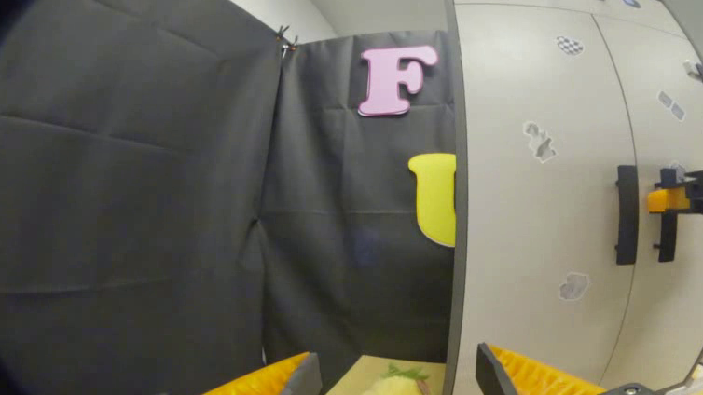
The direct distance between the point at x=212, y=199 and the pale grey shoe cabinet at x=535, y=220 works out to 811 mm.
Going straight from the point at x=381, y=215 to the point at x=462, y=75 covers 612 mm.
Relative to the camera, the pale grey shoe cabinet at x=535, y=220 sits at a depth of 347 mm.
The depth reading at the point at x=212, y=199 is 814 mm.
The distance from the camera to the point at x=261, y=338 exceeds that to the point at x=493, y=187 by 518 mm.
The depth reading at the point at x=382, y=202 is 940 mm.
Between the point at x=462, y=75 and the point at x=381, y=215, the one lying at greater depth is the point at x=381, y=215.
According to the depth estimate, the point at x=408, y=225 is 903 mm from the camera.
